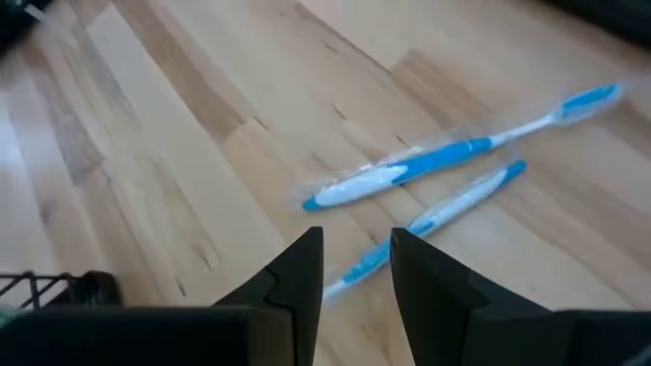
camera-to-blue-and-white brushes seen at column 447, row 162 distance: 7.7 inches.
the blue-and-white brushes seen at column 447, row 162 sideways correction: Right 2.4 inches.
